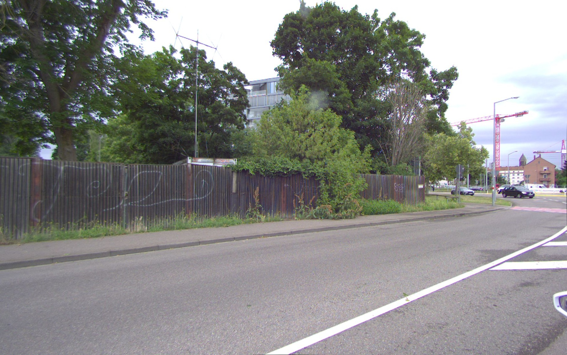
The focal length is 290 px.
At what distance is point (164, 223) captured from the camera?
932 centimetres

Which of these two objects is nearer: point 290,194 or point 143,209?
point 143,209

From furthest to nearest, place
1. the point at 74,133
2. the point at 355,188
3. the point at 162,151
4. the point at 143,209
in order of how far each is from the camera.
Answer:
the point at 162,151 → the point at 74,133 → the point at 355,188 → the point at 143,209

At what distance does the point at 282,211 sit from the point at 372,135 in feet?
37.9

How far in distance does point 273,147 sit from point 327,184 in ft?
16.6

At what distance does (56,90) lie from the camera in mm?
14718

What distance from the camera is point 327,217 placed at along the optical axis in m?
12.1

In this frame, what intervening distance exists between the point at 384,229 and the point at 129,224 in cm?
822

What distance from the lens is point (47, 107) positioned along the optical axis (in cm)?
1528

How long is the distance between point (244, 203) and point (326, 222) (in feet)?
10.5

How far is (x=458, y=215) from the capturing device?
566 inches

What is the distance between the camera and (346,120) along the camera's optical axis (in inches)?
808

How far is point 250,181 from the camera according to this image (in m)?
11.3

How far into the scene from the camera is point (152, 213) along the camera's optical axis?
921 centimetres

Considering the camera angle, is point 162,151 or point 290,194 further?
point 162,151

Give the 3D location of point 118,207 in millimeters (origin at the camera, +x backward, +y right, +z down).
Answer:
(-8699, -4999, 799)

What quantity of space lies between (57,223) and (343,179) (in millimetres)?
10717

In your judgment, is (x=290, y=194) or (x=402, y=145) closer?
(x=290, y=194)

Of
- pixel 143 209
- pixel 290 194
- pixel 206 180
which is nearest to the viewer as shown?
pixel 143 209

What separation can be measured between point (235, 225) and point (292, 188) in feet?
12.0

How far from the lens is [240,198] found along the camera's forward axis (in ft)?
36.5

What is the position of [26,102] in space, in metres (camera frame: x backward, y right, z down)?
(-13.08, -11.68, -3.34)

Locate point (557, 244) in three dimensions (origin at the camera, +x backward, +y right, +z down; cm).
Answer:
(-738, 690, 159)
